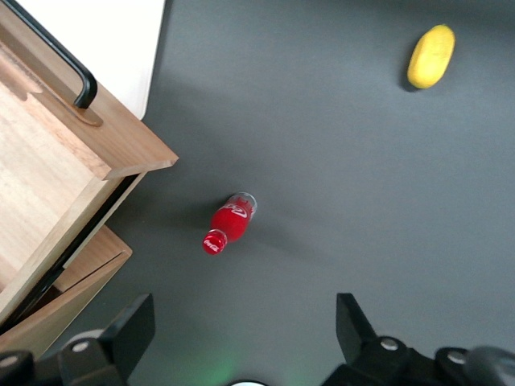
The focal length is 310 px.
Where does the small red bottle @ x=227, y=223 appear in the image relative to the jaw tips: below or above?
above
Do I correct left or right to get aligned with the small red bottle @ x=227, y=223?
left
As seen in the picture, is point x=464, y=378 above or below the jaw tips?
below
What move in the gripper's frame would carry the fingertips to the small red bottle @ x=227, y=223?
left by 4.0 cm / down by 2.6 cm / forward by 28.9 cm
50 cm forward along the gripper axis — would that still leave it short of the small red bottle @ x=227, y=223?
no
